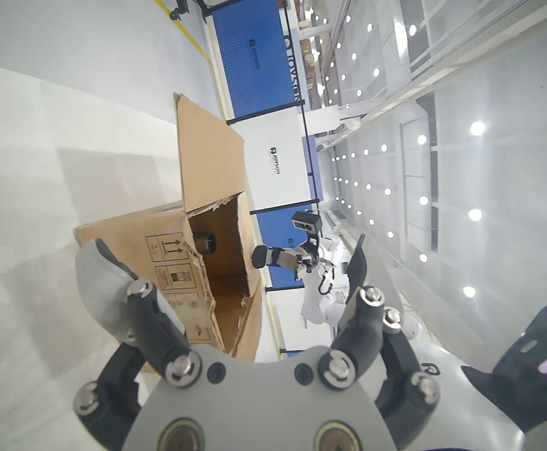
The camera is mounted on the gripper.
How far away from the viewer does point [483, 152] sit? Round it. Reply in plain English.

The depth is 3.42 metres.

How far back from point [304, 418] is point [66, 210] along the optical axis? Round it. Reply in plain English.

I'd say 0.19 metres.

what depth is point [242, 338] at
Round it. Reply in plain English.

Approximately 0.34 metres.

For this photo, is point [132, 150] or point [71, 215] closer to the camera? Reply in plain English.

It's point [71, 215].

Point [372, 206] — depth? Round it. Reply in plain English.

Approximately 6.90 metres.

